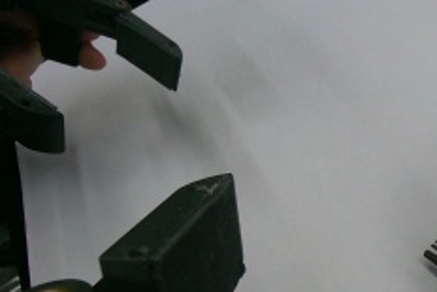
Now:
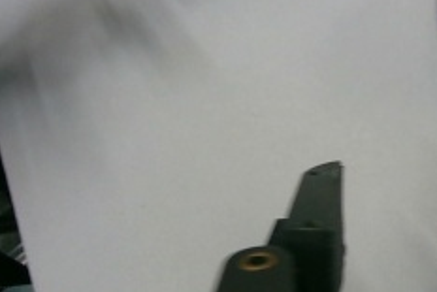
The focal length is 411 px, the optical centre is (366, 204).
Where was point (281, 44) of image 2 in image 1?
[351, 182]
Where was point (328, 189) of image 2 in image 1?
on the gripper
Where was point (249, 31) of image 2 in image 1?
[315, 159]
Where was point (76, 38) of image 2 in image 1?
[126, 132]
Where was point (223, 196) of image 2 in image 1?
out of view
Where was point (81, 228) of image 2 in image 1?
out of view
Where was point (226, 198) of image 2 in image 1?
out of view
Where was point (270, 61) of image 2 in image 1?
[338, 200]
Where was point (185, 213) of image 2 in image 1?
out of view
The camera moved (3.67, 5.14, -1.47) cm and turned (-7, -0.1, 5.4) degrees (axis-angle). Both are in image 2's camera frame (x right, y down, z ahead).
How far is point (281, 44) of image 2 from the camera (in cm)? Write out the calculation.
Same point in image 1: (351, 182)
Lens distortion: small
Corrected for the turn = (351, 182) rotated by (7, 0.1, -5.4) degrees = (347, 133)
Shift in y = 133 - 44 = 89 px
Pixels from centre = 133 - 204 = -71 px
Depth = (focal length · move down - pixels from centre · move ahead) / shift = (411 · 5.14 - (-71) · (-1.47)) / 89 = (2112.54 - 104.37) / 89 = 2008.17 / 89 = 22.6 cm
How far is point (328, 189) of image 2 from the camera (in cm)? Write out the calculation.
Same point in image 1: it moves with the camera, so can't triangulate
Depth ≈ 9.5 cm
